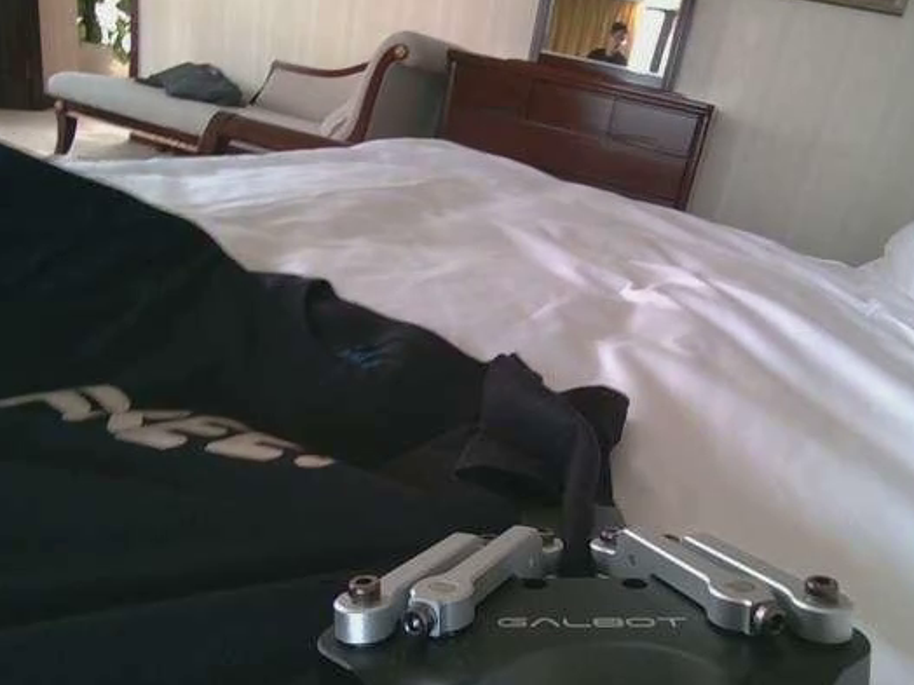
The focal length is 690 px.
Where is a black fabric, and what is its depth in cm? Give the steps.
Position in the image: (199, 82)
Endpoints: (152, 73), (239, 89)
Size in the image = √((239 − 152)² + (89 − 73)²) = 88 px
Physical size ≈ 45.1 cm
Depth = focal length × physical size / size in the image = 690 × 45.1 / 88 = 353.6 cm
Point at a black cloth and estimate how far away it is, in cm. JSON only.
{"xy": [396, 440], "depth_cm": 36.0}
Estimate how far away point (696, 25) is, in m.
3.057
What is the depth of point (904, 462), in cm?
45.6
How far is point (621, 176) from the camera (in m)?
2.879
